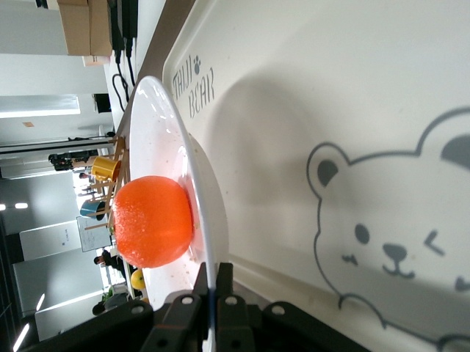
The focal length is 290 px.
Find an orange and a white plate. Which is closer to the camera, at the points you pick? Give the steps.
Orange: pixel (150, 207), depth ≈ 21.4 cm
White plate: pixel (164, 150), depth ≈ 26.2 cm
Depths: 21.4 < 26.2
Answer: orange
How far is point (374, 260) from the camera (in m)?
0.147
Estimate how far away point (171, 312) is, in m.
0.110
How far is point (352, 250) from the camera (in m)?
0.159
